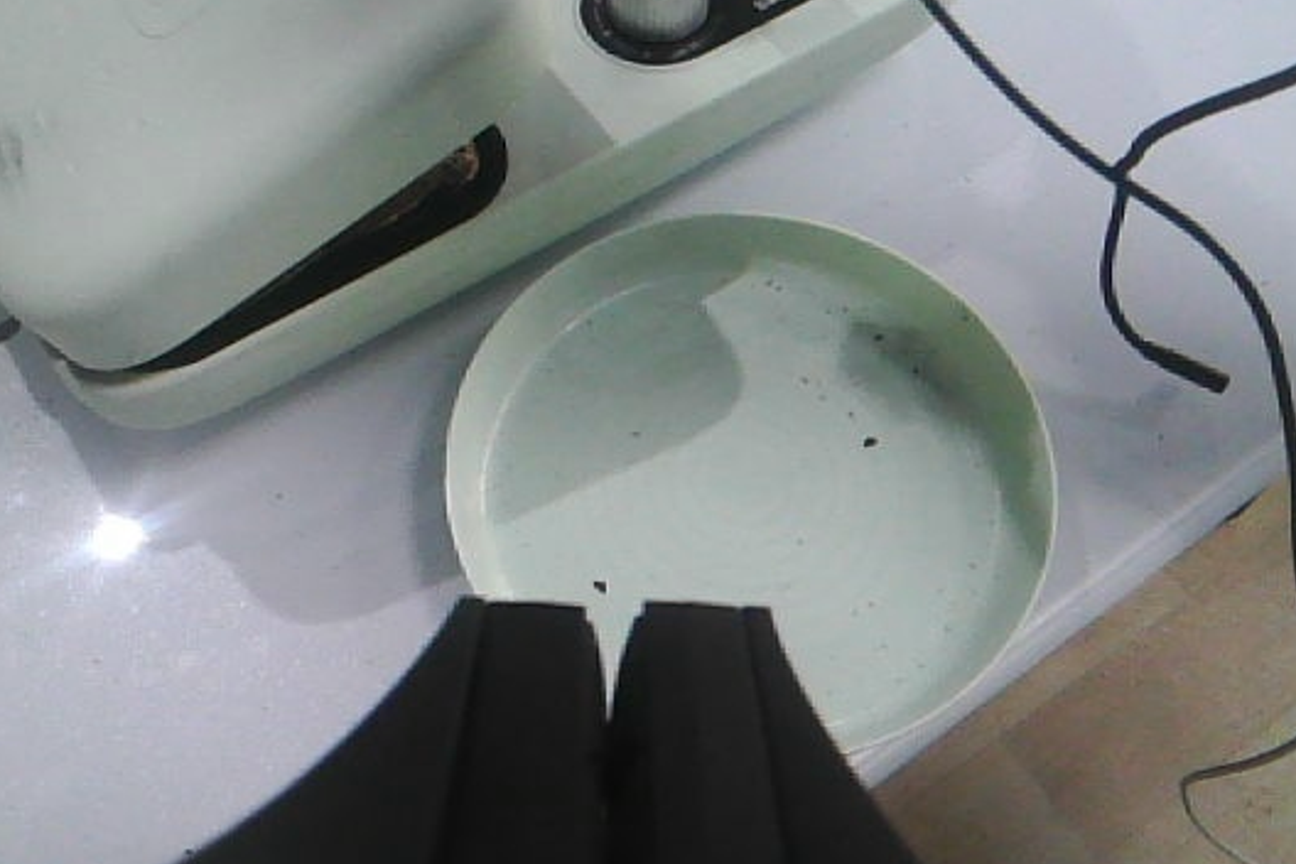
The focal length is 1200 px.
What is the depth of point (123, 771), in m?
0.344
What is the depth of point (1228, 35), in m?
0.478
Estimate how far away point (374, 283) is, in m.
0.354
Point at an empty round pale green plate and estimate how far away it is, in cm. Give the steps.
Position in the image: (543, 362)
Opposite edges: (477, 349), (1046, 571)
Size in pixels = sqrt((1046 - 477)^2 + (571 - 349)^2) = 611 px
Real size: about 18.5 cm
Depth = focal length * real size / size in pixels = 1200 * 18.5 / 611 = 36.3 cm
